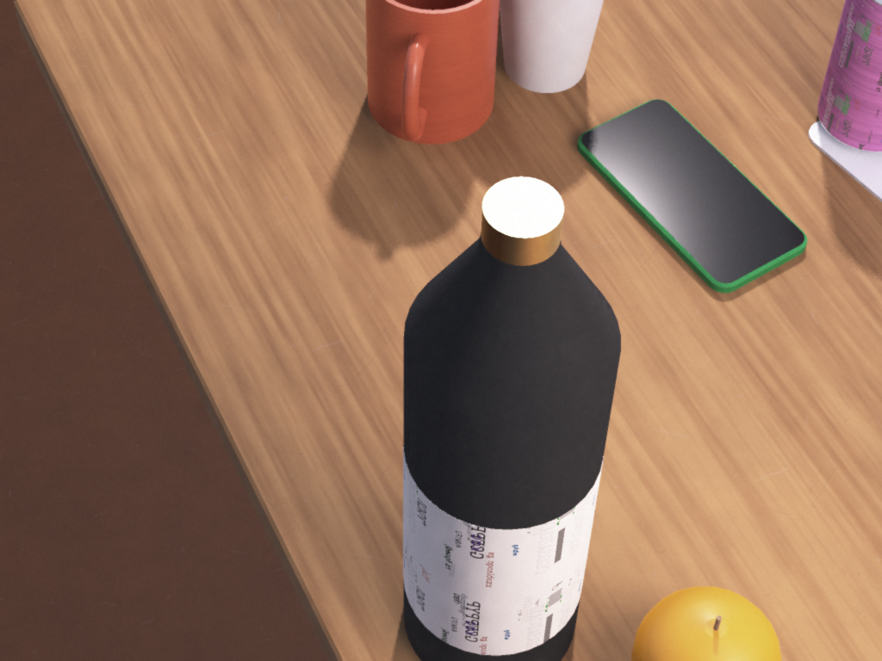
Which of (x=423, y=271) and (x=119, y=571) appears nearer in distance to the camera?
(x=423, y=271)

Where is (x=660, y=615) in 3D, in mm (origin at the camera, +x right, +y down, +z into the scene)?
(104, 135, 825)

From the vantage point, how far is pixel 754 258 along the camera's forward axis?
102.4 cm

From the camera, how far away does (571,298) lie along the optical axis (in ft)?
2.182

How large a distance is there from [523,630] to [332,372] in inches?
8.89

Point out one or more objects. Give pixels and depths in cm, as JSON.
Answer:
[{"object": "phone", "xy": [692, 195], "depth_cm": 105.3}]

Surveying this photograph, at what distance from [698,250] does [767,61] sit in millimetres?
181

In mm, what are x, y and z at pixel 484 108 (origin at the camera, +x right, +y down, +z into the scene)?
(27, -139, 1088)

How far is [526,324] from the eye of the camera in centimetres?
65.8

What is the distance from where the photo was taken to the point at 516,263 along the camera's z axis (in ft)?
2.110

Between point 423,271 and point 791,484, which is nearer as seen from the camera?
point 791,484

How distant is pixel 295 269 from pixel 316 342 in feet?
0.181

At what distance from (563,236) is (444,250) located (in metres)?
0.073

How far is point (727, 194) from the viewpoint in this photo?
3.461 feet

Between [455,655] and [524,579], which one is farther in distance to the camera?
[455,655]

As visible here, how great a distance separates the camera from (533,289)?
65.3 cm

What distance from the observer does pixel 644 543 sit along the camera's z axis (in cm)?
91.3

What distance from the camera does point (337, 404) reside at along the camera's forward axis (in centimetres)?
96.5
